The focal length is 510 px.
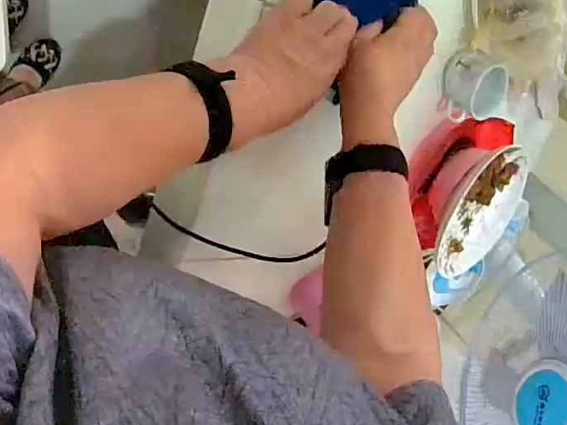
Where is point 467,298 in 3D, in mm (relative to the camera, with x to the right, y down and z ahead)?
(341, 151, 869)

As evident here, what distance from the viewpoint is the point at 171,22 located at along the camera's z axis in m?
1.11

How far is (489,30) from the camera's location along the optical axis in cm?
52.0

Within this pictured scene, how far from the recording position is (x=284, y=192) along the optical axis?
57.1 centimetres

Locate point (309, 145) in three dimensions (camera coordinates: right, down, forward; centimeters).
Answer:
(3.1, -7.5, 57.6)

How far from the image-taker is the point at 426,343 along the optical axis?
36.7 centimetres

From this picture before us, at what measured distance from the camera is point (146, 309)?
0.24 m

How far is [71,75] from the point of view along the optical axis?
1.03 metres

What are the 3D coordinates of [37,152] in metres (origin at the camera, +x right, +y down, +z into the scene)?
(-0.116, -0.029, 0.221)

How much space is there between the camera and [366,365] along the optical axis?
34.8cm

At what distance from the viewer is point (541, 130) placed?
803mm

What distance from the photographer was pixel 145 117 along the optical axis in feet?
0.94
